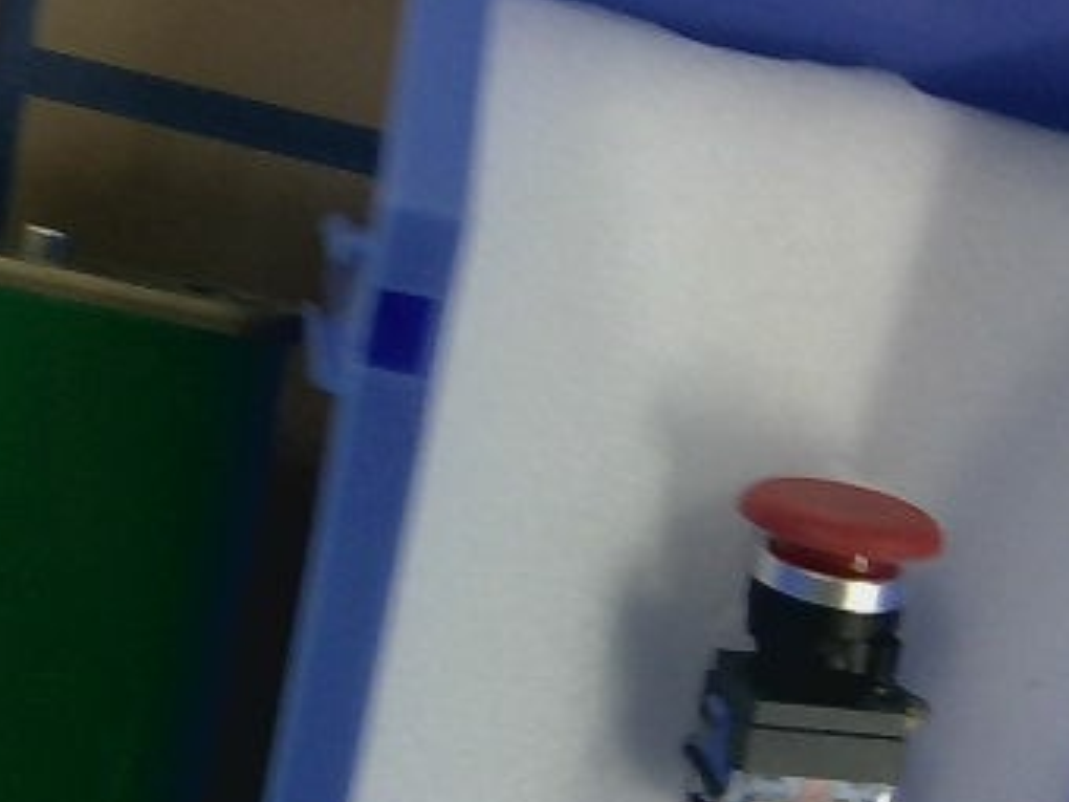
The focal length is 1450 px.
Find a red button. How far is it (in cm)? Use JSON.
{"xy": [831, 526], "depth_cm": 28.1}
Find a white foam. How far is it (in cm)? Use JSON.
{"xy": [746, 265], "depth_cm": 30.5}
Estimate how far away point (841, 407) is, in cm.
31.3
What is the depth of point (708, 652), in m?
0.322
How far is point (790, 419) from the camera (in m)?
0.314
